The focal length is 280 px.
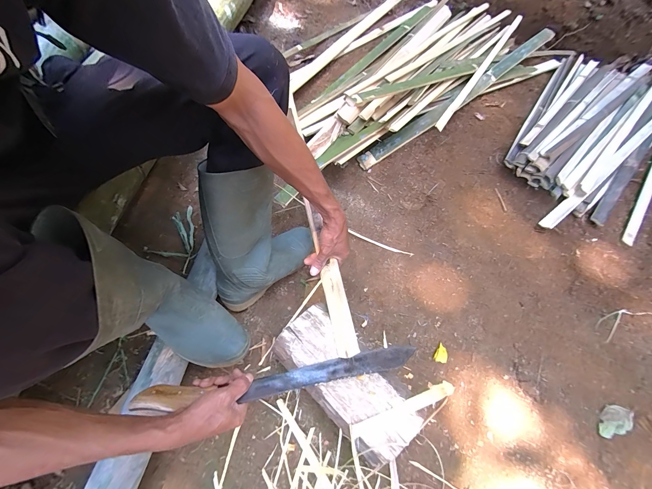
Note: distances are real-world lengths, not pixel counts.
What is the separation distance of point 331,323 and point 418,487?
1.137 ft

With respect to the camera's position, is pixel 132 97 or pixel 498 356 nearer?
pixel 132 97

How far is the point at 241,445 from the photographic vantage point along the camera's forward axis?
53.8 centimetres

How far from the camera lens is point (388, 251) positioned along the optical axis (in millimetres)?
736

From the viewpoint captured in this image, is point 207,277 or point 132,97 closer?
point 132,97

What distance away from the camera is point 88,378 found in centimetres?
57.4

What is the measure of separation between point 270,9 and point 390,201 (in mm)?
1031

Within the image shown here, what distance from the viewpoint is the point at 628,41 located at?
1371 mm

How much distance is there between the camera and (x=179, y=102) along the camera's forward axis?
0.399 m

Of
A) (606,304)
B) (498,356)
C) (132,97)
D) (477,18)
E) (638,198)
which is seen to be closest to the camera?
(132,97)

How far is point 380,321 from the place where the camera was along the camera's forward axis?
25.90 inches

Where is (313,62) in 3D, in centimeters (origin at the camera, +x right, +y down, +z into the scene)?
(-4.6, -66.7, 102.6)

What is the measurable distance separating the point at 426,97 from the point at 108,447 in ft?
3.338

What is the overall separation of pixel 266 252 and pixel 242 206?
126 mm

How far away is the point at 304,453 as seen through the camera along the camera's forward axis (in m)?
0.529

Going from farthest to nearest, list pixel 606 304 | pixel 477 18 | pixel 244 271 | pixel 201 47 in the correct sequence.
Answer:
pixel 477 18 > pixel 606 304 > pixel 244 271 > pixel 201 47

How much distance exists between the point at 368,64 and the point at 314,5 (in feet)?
1.700

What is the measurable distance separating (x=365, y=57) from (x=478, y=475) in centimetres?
122.7

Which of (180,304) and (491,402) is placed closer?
(180,304)

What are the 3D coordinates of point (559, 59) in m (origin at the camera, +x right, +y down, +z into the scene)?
(0.896, -0.711, 1.075)

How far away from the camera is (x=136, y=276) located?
0.356 meters

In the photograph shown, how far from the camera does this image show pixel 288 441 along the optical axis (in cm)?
54.4

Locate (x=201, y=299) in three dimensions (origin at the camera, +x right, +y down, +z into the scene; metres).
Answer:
(-0.232, 0.102, 0.519)
